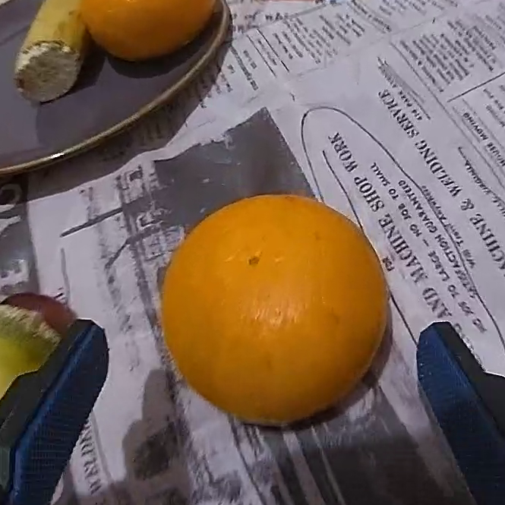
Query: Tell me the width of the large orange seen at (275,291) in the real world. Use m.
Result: 0.059 meters
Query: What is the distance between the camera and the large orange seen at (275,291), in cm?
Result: 10.9 centimeters
